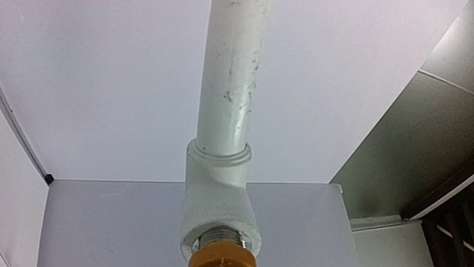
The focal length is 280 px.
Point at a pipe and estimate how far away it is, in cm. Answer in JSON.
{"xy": [240, 2], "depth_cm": 9.9}
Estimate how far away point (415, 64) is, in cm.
52.7
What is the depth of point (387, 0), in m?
0.393
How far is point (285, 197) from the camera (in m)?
0.905
